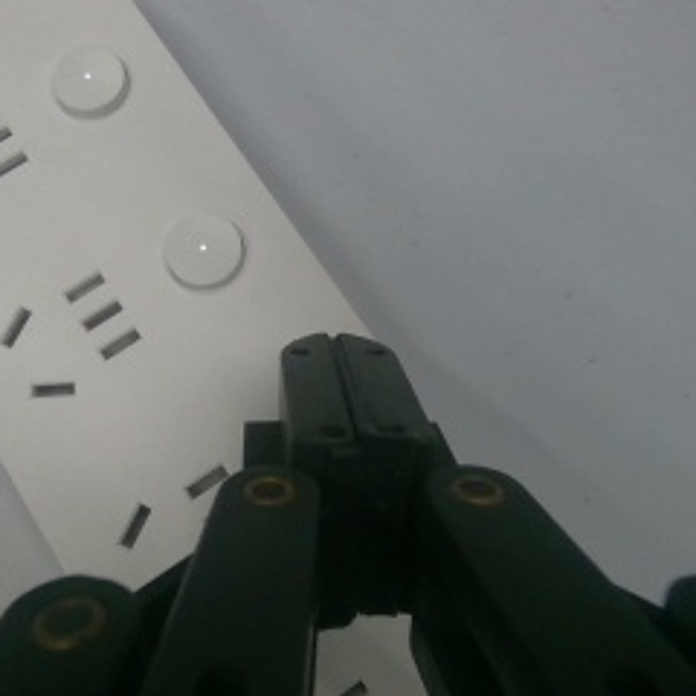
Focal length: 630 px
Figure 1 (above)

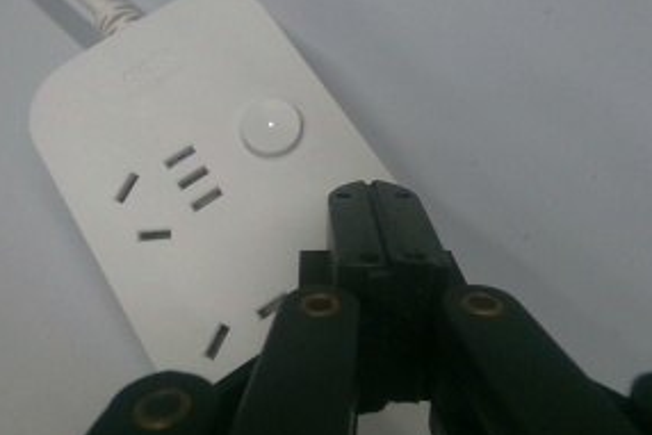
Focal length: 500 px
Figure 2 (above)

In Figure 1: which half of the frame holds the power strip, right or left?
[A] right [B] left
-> [B] left
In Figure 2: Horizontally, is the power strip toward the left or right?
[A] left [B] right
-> [A] left
